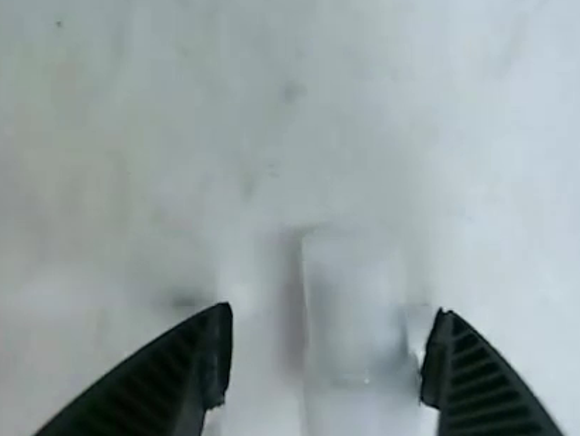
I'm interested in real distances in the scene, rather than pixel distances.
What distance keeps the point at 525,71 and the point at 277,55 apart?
55 millimetres

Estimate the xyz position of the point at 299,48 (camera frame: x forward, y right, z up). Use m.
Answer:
(0.139, 0.002, 0.036)

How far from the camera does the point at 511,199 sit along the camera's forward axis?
15.6 centimetres

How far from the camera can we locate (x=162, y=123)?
0.469ft

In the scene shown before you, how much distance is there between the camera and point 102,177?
0.146 m

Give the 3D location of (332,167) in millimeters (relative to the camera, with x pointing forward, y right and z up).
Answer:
(149, 10, 12)

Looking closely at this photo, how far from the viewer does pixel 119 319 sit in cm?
15.7

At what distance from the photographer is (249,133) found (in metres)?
0.145

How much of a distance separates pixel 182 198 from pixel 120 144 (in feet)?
0.061

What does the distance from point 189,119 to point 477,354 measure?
3.05 inches

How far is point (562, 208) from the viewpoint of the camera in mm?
158

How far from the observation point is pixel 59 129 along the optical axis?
0.467 ft

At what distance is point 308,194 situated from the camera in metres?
0.151

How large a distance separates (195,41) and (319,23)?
0.087ft

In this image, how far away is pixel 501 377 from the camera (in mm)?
110

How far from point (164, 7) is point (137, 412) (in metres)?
0.083

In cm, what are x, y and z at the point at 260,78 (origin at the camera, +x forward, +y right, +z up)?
(14.1, -0.7, 3.0)

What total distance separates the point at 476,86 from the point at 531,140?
1.9 cm
